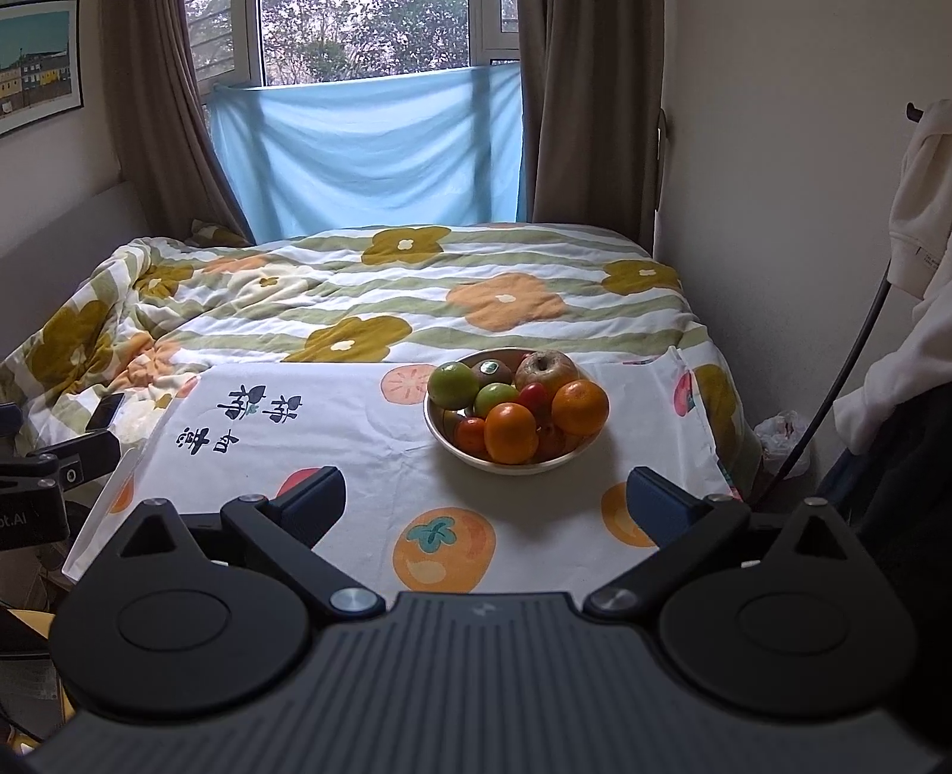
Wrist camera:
How wide is the fruit where the fingers would close on it in mm? Format: JSON
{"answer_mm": 50}
Tell me which of the printed cloth and the bed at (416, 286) is more distant from the lens. Format: JSON
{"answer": "bed"}
Can you tell how far the fruit is from the camera in mm? Format: JSON
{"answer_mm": 419}
